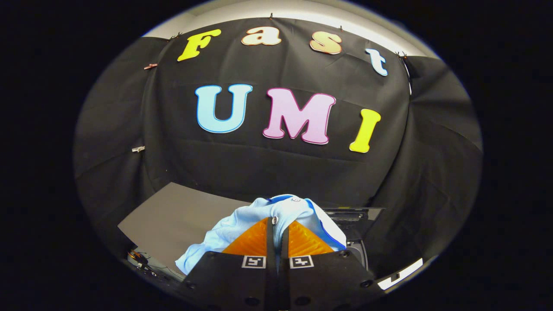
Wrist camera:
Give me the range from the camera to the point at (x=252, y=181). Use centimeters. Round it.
around 89 centimeters
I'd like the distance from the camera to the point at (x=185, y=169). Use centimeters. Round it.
around 85 centimeters
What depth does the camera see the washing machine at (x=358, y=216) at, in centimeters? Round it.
around 39 centimeters
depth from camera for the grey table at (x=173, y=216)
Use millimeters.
around 484 millimeters
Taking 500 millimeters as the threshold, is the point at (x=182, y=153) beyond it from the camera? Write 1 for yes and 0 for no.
1
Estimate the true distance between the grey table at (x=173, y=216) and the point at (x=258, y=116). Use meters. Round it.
around 0.74 meters
